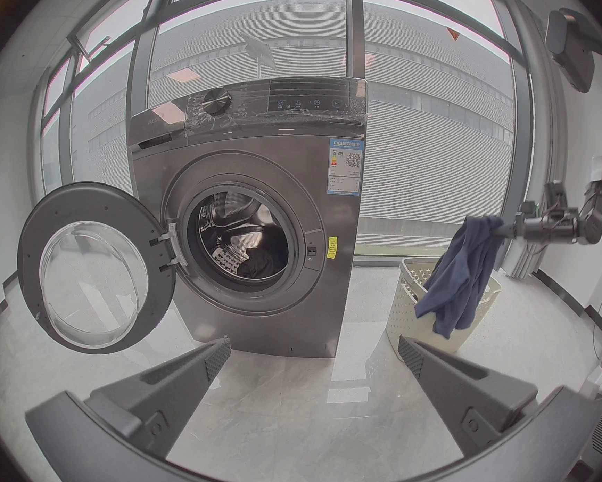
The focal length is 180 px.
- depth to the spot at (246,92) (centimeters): 28.9
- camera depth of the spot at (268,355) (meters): 0.623
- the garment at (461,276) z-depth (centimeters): 31.0
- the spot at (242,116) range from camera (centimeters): 30.2
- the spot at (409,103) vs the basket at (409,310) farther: spot at (409,103)
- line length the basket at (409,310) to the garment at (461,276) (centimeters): 26.4
